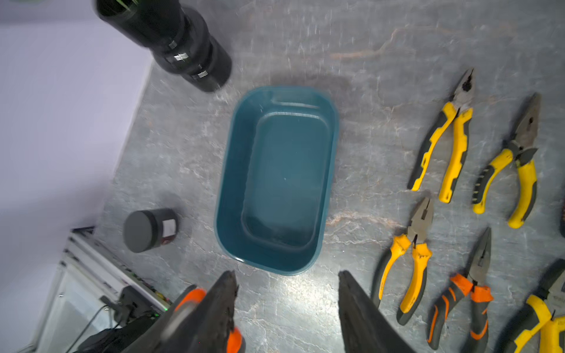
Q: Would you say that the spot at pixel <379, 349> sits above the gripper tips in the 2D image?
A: No.
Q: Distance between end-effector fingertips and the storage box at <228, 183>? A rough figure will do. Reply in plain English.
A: Estimated at 9 inches.
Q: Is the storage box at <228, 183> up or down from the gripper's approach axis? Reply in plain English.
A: Move the gripper down.
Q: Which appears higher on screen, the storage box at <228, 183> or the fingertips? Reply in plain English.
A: The storage box at <228, 183> is higher in the shot.
